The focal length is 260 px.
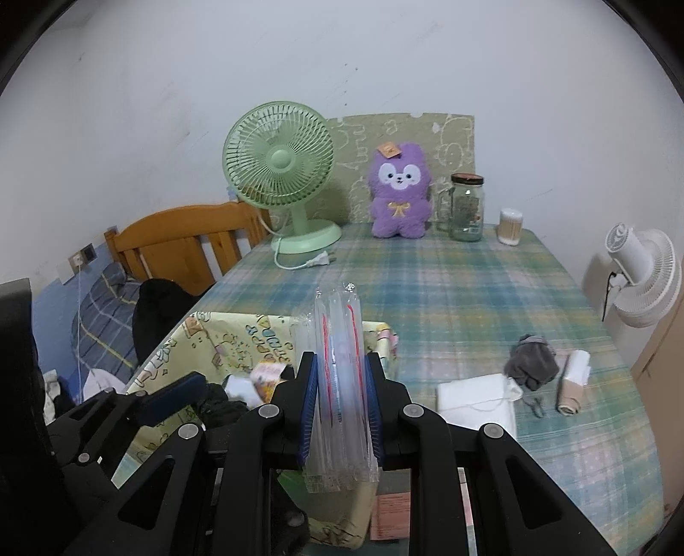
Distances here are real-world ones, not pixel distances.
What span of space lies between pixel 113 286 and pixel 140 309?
40.0 cm

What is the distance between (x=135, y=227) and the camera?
2.718 ft

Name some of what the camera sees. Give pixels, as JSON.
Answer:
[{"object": "clear inflated plastic air-cushion sleeve", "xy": [340, 363]}]

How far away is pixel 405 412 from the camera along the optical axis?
77 mm

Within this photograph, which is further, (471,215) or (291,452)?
(471,215)

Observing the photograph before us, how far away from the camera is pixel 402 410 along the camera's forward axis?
0.255 feet

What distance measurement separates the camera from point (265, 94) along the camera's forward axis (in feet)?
1.688

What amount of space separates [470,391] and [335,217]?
0.573 m

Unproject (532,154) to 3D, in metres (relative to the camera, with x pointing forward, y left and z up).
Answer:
(0.448, -0.475, 0.345)

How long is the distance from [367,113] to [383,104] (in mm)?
44

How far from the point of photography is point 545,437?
0.165 metres

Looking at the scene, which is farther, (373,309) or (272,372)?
(373,309)

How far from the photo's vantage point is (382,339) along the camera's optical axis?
0.598 ft

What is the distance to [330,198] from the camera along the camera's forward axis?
2.150ft

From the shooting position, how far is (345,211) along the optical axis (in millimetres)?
667

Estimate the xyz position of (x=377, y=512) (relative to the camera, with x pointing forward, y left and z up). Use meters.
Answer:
(0.147, -0.029, -0.164)

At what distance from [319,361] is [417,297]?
0.947 feet

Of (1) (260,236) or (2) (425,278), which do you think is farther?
(1) (260,236)
